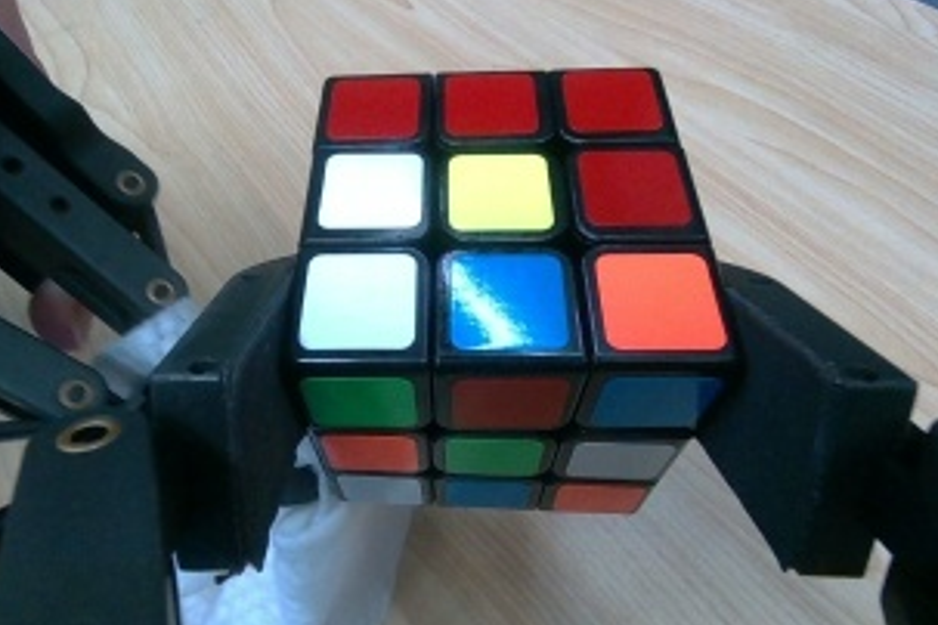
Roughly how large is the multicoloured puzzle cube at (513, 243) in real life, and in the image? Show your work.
Real size ≈ 6.4 cm
Endpoints: (513, 72), (513, 505)
Apparent size = 505 - 72 = 433 px
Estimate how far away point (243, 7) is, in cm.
35.0
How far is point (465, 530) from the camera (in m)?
0.182
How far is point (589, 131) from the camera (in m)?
0.089
